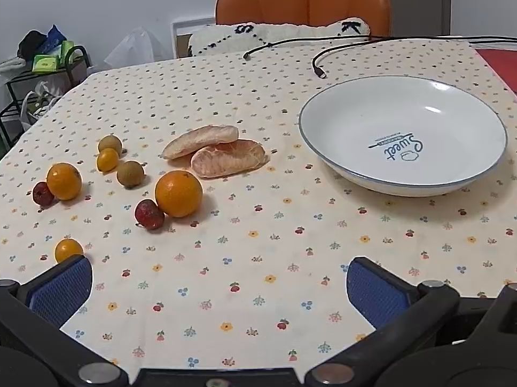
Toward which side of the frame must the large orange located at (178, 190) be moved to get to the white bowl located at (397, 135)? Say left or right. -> right
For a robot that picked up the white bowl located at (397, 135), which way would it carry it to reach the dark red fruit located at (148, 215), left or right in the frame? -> left
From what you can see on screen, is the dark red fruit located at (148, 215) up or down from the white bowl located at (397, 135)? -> down
